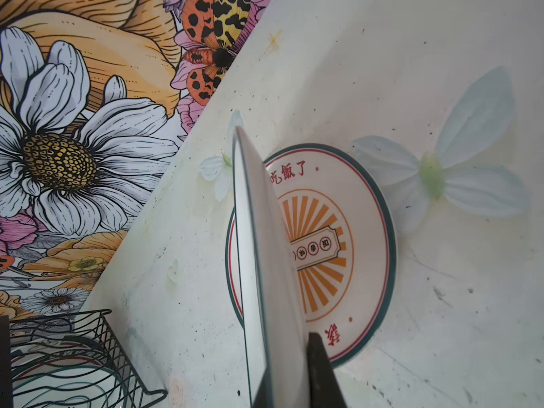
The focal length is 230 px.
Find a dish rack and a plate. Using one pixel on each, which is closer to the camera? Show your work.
Dish rack: pixel (58, 359), depth ≈ 36.4 cm
Plate: pixel (332, 203), depth ≈ 19.6 cm
Depths: 19.6 < 36.4
Closer: plate
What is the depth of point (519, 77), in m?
0.136
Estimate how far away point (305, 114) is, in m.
0.232
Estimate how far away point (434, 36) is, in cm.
16.7
